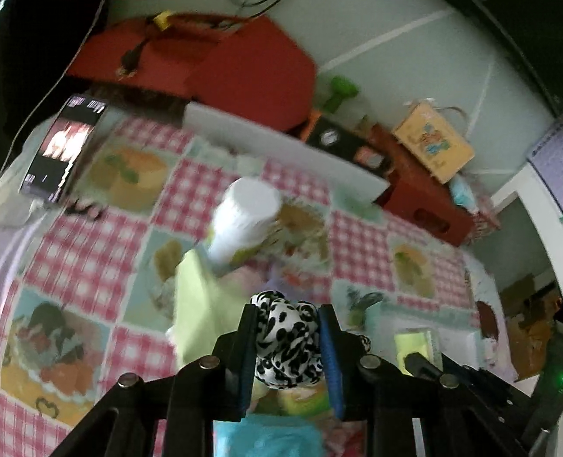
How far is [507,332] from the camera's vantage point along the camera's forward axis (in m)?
0.472

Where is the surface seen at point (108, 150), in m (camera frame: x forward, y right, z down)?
(0.310, -0.245, -0.114)

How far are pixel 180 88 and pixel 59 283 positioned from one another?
356 millimetres

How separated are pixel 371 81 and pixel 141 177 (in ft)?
2.000

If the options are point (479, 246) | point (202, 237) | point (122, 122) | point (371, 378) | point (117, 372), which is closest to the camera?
point (371, 378)

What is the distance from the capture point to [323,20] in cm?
49.6

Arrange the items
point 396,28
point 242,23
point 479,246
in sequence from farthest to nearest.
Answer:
point 479,246, point 396,28, point 242,23

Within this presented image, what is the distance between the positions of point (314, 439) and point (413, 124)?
0.689m

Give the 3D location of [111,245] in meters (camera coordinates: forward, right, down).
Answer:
(0.251, -0.187, 0.016)

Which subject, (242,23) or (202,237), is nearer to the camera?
(202,237)

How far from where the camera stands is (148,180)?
316mm

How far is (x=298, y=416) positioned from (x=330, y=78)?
2.346 feet

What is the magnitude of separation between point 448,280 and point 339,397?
0.528 meters

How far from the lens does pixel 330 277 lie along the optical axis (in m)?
0.353

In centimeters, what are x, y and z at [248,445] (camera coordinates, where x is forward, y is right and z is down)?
(13.5, -2.3, 14.4)

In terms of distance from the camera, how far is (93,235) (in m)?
0.246

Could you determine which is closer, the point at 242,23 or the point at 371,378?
the point at 371,378

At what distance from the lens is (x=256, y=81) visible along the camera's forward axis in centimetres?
37.4

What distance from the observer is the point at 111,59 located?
0.355m

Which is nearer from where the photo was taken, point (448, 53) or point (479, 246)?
point (448, 53)

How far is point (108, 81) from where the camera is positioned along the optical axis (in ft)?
1.176

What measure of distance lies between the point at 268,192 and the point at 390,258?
275 millimetres

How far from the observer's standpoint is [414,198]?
561 millimetres
